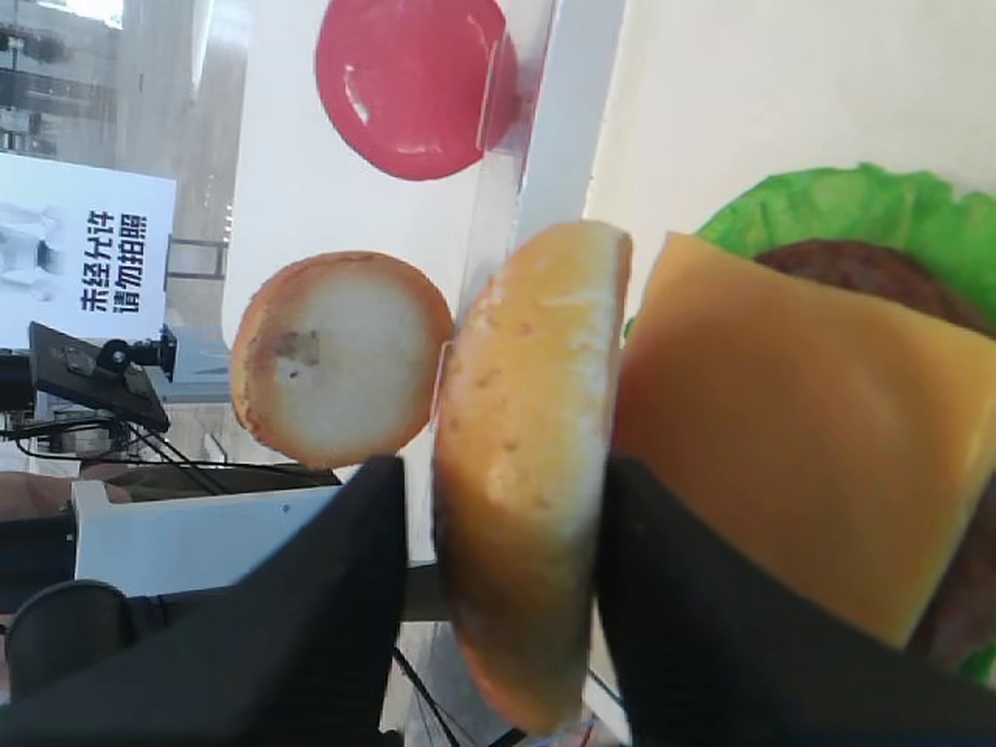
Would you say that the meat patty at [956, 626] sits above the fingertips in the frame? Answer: No.
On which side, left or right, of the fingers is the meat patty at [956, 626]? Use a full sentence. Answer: To line up with the meat patty at [956, 626], the gripper must shift right.
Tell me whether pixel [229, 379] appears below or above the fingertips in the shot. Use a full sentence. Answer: Pixel [229, 379] appears above the fingertips in the shot.
